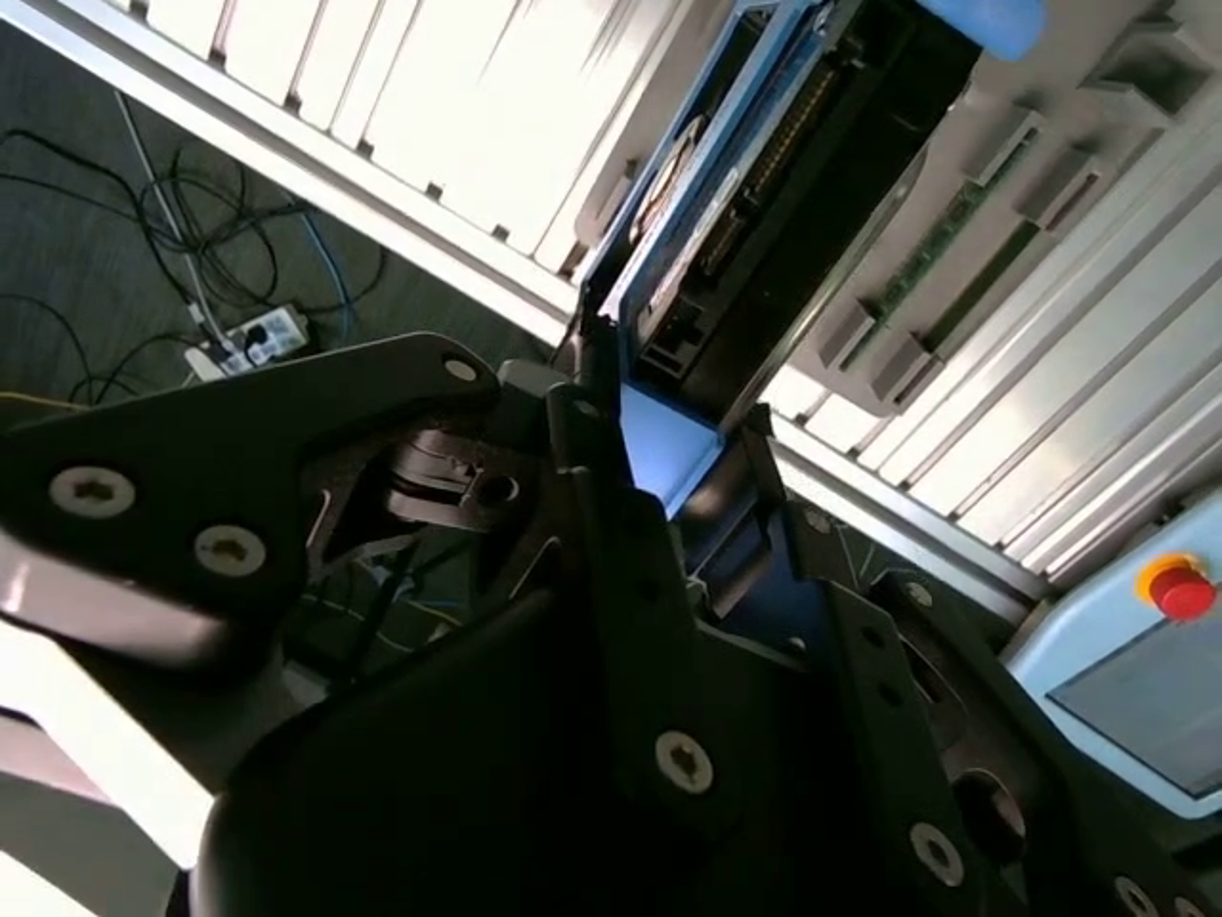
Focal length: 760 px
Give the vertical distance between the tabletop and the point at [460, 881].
36.6 cm
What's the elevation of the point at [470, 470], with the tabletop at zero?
30.7 cm
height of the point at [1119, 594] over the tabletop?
3.5 cm
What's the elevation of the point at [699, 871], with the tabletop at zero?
36.0 cm
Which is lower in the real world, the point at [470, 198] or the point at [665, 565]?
the point at [470, 198]
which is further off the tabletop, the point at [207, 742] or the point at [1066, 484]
the point at [207, 742]
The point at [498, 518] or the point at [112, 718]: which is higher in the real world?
the point at [112, 718]
